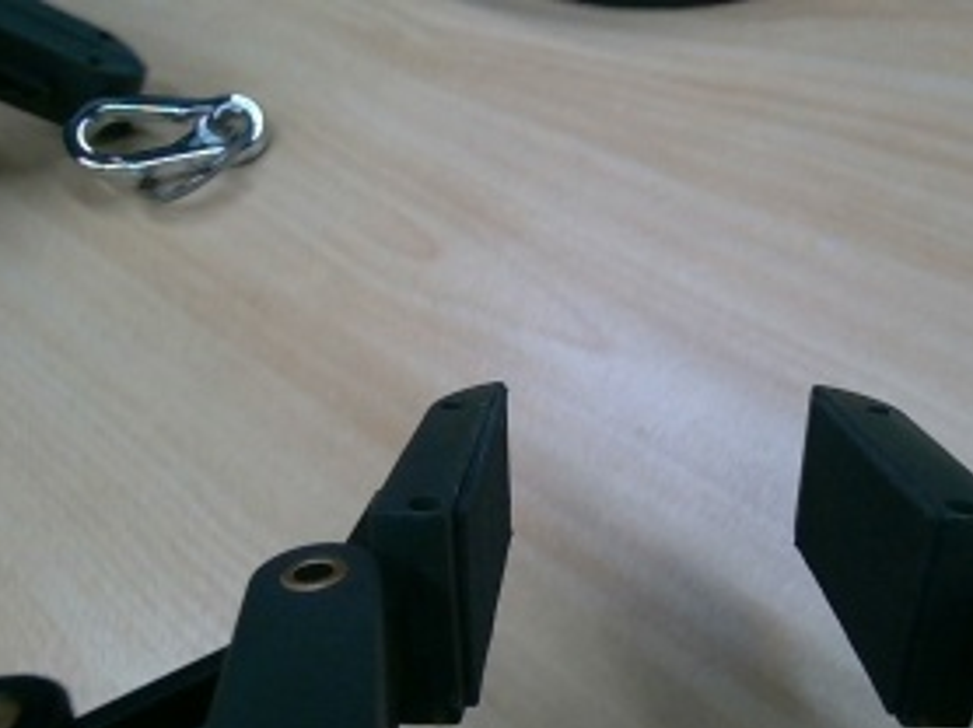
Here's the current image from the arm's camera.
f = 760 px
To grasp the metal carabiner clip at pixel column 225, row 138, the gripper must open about 2.8 cm.
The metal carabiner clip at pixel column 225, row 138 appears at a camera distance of 19.8 cm.
